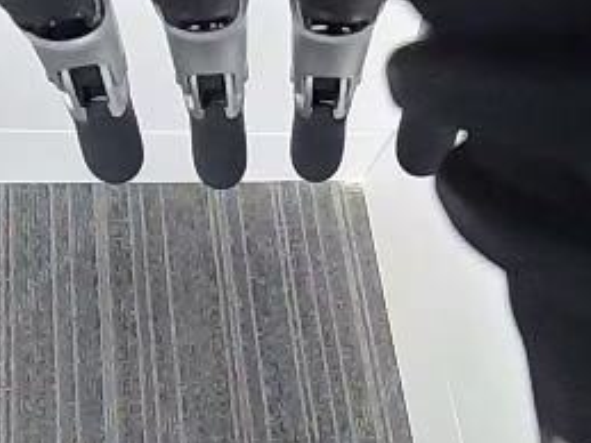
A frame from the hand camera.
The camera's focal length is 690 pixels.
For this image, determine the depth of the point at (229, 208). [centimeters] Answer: 63.3 cm
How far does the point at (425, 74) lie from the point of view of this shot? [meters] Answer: 0.062 m
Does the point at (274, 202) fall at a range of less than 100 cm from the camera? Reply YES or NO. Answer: YES
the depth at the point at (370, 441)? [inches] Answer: 23.0 in
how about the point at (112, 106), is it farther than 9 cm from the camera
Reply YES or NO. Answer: YES
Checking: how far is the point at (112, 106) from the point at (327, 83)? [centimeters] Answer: 5.7 cm
